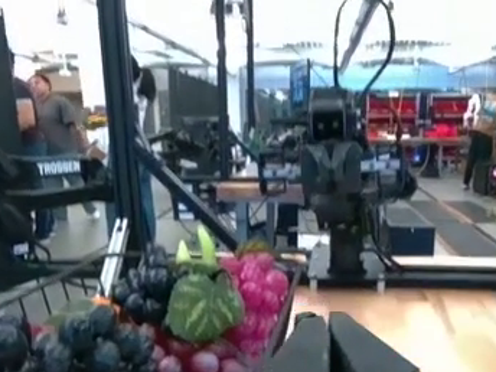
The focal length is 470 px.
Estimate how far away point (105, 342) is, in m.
0.253
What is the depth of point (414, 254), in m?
2.417
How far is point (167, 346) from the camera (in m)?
0.322
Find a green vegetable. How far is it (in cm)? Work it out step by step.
Position in the image: (205, 302)
Edge pixels: (170, 327), (233, 286)
Size in pixels = √((233 - 170)² + (327 - 286)²) = 75 px
True size ≈ 5.0 cm
Distance from the camera = focal length × true size / size in pixels = 470 × 5.0 / 75 = 31.3 cm
